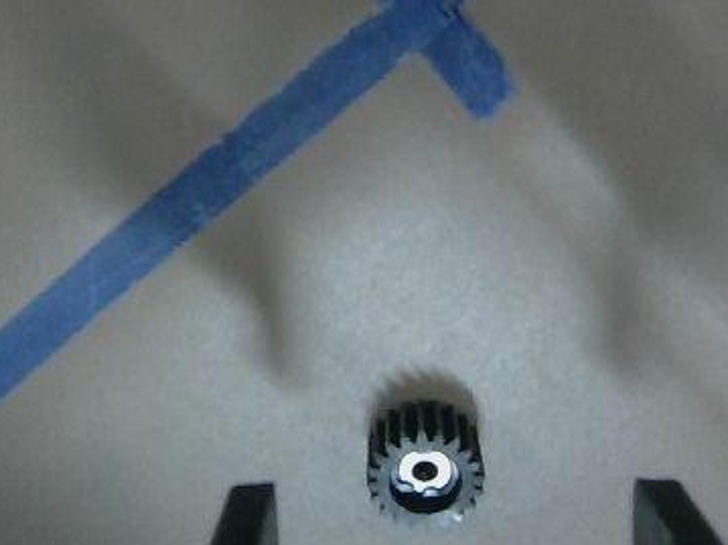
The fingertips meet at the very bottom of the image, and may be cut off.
Which ways, and how much each, should the gripper shift so its fingertips land on the bearing gear at pixel (428,466) in centimetres?
=> 0.4 cm left, 0.6 cm up and 1.6 cm forward to get there.
